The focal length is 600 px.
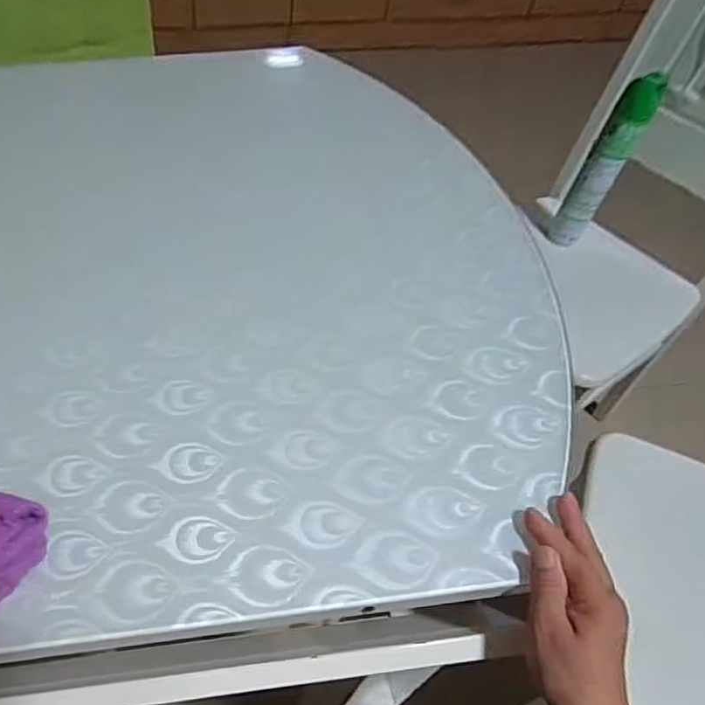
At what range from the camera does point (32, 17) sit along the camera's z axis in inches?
51.13

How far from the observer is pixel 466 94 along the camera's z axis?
135.5 centimetres

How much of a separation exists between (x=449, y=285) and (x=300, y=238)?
0.16 m

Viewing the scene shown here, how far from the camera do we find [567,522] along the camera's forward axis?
46.3cm

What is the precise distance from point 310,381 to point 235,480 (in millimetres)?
120

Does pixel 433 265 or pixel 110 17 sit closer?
pixel 433 265

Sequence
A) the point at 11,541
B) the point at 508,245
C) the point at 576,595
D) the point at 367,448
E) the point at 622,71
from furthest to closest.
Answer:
the point at 622,71 > the point at 508,245 > the point at 367,448 > the point at 576,595 > the point at 11,541

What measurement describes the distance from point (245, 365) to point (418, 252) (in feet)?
0.80

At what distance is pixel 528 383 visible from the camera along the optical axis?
0.57 meters

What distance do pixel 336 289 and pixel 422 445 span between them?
0.19 m

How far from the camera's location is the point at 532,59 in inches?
51.52

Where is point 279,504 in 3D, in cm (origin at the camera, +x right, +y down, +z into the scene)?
(-5.5, 11.7, 44.5)

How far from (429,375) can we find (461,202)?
254mm

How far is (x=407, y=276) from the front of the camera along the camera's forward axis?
657mm

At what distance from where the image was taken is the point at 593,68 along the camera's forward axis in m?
1.33

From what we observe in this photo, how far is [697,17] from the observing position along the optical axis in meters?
1.25

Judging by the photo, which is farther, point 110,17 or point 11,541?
point 110,17

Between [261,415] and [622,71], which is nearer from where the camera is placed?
[261,415]

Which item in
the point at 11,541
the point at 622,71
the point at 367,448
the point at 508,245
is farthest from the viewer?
the point at 622,71

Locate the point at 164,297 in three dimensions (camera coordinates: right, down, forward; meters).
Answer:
(-0.188, -0.053, 0.590)

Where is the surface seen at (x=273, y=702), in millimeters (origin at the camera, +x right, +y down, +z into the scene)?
(-133, 617, 955)

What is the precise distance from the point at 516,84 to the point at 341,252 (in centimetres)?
81.0

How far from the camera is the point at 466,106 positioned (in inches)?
53.57
